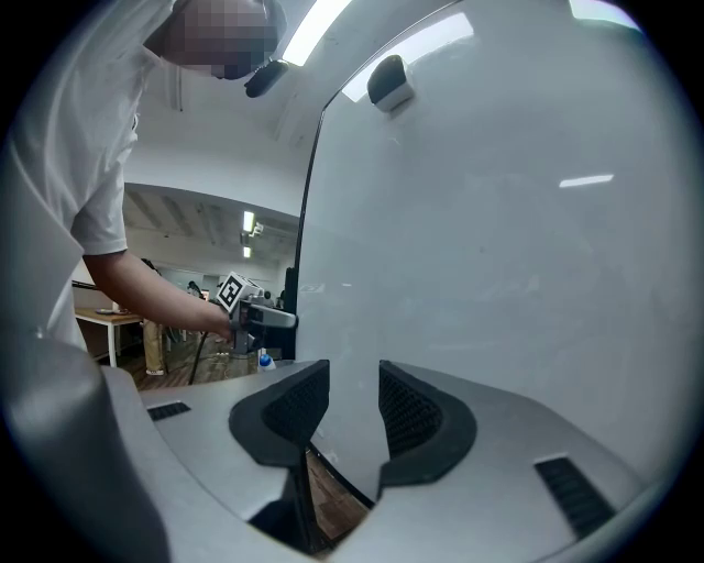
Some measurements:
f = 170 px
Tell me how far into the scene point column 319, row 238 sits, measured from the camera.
Roughly 0.29 m.
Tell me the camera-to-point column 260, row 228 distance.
3.49 m or so.
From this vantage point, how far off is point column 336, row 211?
The camera is 0.26 m from point column 336, row 211.
